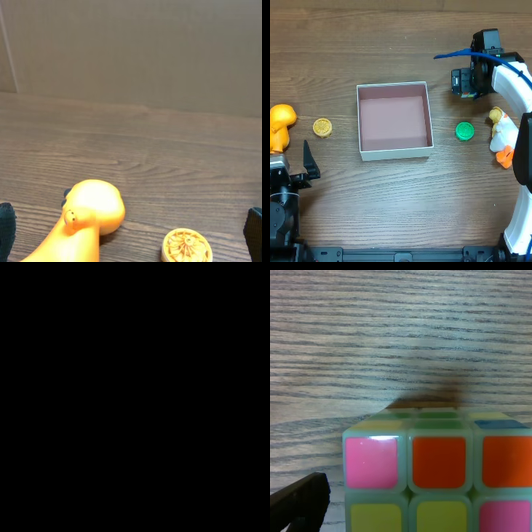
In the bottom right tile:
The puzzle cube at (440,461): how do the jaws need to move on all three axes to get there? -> right by 0.1 cm; up by 2.8 cm; back by 1.9 cm
